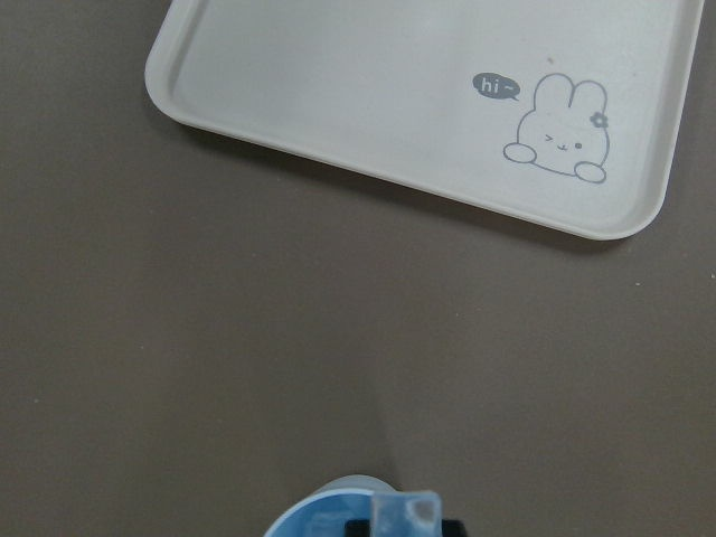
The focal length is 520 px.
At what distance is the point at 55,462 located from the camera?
27.7cm

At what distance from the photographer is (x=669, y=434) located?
271 millimetres

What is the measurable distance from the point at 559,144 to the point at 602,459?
0.574 feet

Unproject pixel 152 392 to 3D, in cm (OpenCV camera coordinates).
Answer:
(-11.3, 6.8, 28.3)

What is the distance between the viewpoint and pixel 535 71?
312mm

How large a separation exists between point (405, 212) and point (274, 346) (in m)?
0.106

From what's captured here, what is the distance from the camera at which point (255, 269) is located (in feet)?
0.966

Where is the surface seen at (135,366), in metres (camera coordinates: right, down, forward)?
(-0.123, 0.055, 0.286)

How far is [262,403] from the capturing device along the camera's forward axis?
0.918ft

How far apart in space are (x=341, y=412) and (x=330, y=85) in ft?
0.630

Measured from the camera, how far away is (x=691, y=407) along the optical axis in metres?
0.273

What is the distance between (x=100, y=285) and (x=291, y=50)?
7.12 inches

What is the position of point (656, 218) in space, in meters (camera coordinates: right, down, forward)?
(0.168, -0.027, 0.293)

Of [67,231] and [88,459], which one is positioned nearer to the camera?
[88,459]

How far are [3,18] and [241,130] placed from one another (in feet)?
0.589

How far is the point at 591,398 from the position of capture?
0.276 metres

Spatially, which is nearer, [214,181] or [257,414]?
[257,414]

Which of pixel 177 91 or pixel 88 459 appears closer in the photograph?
pixel 88 459

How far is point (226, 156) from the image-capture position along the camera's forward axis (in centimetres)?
30.9

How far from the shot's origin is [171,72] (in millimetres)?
317

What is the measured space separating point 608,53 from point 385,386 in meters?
0.240
